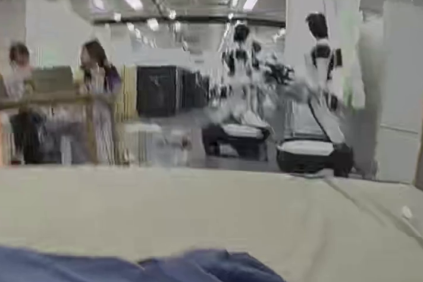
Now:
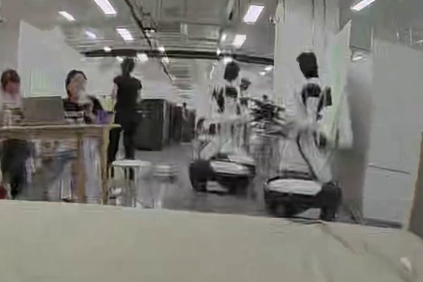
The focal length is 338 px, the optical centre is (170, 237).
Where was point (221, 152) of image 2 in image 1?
[233, 115]
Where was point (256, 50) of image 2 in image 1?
[268, 13]
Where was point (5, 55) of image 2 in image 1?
[13, 28]
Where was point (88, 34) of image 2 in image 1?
[97, 3]
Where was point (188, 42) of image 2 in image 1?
[198, 7]
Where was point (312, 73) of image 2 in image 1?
[322, 34]
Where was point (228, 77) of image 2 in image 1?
[238, 39]
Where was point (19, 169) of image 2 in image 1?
[32, 140]
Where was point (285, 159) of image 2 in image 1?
[298, 121]
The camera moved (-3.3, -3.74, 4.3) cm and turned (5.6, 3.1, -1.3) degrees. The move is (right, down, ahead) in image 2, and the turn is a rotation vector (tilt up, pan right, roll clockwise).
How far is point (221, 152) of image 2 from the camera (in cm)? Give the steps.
In image 1: (233, 115)
Lens distortion: too large to triangulate
Depth: about 390.3 cm
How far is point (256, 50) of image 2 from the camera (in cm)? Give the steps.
In image 1: (268, 13)
Lens distortion: too large to triangulate
Depth: about 698.8 cm
